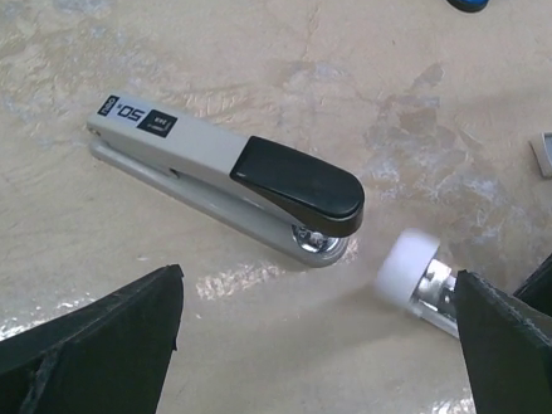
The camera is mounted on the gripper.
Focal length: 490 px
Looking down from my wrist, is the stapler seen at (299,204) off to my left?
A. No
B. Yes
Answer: B
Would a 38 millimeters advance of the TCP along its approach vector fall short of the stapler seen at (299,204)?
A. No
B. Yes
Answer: B
